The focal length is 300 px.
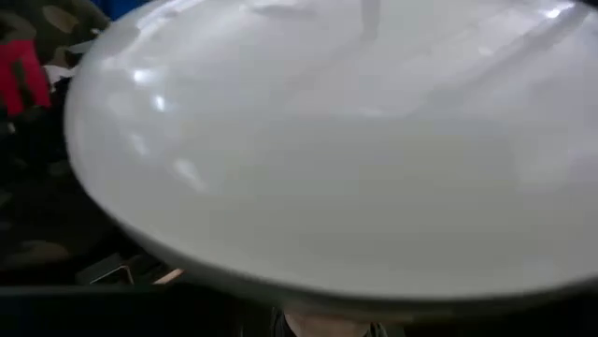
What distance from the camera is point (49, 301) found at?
3.4cm

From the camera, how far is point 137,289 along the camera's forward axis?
34 millimetres
